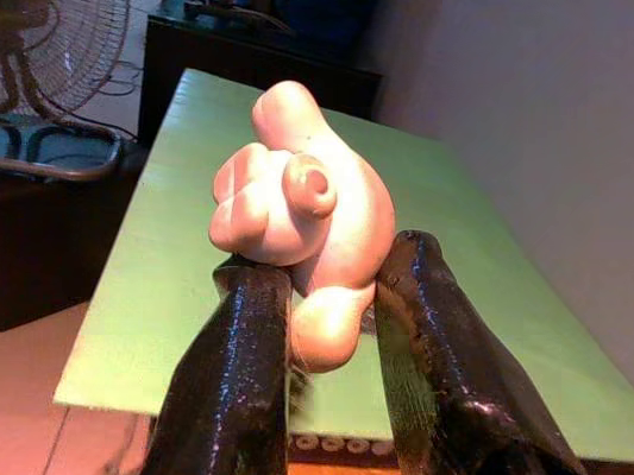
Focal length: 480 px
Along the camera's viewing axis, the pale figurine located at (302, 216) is 0.088 meters out.
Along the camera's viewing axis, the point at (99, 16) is 0.748 meters out.
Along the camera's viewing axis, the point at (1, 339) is 0.867 meters out.
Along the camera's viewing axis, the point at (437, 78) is 0.871 meters out.
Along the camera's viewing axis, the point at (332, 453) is 0.286 meters out.
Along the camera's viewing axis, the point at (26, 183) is 0.776 meters out.
